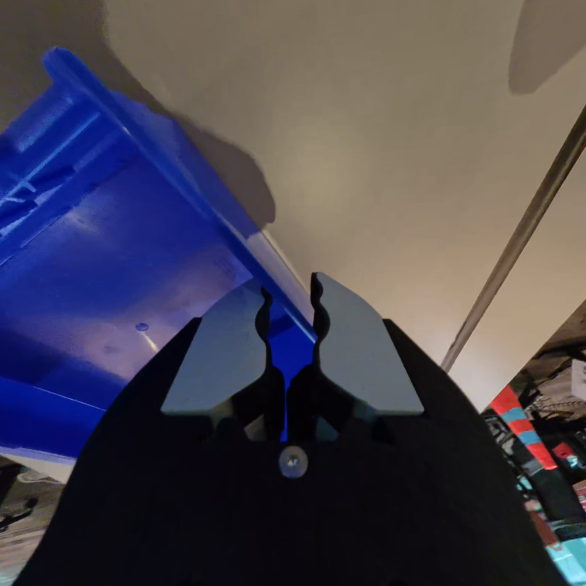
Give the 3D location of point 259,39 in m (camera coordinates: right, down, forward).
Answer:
(-0.017, -0.126, 0.122)

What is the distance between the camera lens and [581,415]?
3121 millimetres

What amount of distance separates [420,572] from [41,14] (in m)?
0.22

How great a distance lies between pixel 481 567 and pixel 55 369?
1.002 feet

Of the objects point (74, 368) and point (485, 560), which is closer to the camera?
point (485, 560)

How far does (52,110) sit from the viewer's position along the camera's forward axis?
0.08m

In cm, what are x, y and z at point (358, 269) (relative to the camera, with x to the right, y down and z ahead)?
(6.0, -2.2, 22.4)

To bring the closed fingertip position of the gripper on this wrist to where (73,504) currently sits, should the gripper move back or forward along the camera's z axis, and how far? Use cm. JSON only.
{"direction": "back", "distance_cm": 9.8}

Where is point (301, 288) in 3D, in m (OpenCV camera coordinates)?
(0.008, -0.004, 0.217)

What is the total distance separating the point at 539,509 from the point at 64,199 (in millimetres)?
4073

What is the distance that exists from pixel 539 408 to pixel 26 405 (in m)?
4.03

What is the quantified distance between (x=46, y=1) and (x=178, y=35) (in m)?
0.05

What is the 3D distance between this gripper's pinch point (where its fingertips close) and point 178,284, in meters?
0.10

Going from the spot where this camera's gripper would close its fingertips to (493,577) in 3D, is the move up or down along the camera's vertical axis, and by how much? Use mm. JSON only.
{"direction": "down", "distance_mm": 51}

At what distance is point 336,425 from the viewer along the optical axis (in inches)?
2.94

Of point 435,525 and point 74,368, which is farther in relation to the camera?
point 74,368

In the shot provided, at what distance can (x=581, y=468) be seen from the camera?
6.361 feet

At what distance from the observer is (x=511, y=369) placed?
16.68 inches

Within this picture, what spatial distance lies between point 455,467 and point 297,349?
0.596 feet

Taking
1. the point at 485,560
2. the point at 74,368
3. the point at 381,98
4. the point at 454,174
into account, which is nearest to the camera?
the point at 485,560

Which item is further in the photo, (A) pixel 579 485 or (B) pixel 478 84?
(A) pixel 579 485

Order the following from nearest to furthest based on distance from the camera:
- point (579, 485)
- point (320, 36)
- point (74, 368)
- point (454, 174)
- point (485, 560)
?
point (485, 560) → point (320, 36) → point (454, 174) → point (74, 368) → point (579, 485)

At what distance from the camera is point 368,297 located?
249 mm

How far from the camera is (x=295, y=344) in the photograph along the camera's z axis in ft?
0.76

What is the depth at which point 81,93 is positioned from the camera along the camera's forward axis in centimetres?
7.2

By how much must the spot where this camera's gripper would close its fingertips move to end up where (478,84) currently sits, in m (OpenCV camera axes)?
(0.114, -0.120, 0.007)

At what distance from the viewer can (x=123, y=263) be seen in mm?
174
